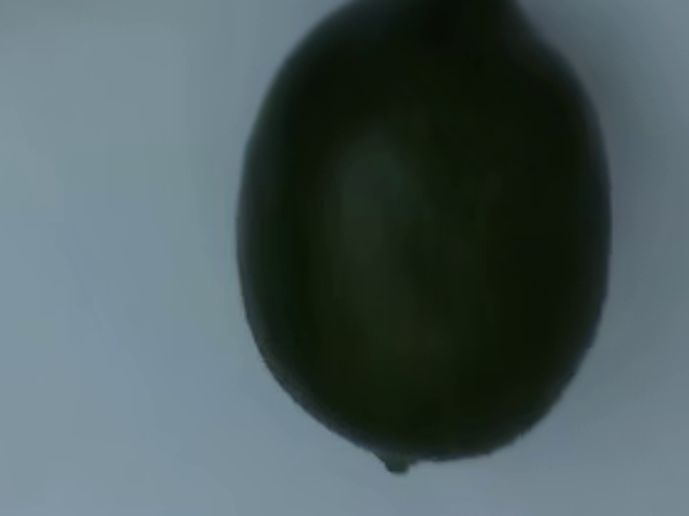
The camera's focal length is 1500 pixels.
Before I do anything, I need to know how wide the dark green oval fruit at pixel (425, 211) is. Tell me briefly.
The dark green oval fruit at pixel (425, 211): about 6.2 cm.

